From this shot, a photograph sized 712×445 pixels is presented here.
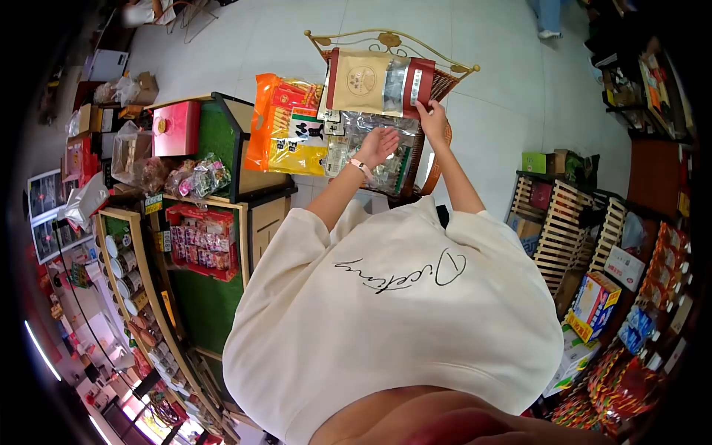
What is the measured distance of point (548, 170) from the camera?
42.69 inches

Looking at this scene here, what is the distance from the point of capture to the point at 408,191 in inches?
41.55

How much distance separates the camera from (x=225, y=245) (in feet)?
3.04

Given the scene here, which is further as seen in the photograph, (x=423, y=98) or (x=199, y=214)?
(x=199, y=214)

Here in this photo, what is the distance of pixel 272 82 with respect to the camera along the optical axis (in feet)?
2.21

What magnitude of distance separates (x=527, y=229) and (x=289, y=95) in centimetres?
148.8

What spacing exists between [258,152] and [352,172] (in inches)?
21.02

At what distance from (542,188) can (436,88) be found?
1.13 m

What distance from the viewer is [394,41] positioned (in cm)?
43.3

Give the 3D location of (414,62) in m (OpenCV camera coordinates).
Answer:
(0.139, -0.424, 0.476)

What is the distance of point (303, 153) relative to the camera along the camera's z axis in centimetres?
80.8

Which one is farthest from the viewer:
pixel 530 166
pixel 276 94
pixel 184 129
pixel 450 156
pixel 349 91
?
pixel 530 166

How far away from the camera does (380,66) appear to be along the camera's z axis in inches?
19.81

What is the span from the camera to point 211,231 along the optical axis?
0.93 metres

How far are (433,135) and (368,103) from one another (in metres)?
0.22

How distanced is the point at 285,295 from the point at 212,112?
1.12 meters

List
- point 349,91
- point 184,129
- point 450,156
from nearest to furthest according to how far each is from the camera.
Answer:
point 450,156, point 349,91, point 184,129

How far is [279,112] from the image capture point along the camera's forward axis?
0.73 m

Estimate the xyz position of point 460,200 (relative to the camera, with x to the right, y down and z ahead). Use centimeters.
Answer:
(19.6, -4.5, 41.9)

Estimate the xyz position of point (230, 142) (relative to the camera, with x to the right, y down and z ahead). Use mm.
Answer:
(-629, -391, 912)

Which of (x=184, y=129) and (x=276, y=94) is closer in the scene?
(x=276, y=94)

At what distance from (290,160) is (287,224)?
0.53 m

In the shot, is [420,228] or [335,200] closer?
[420,228]
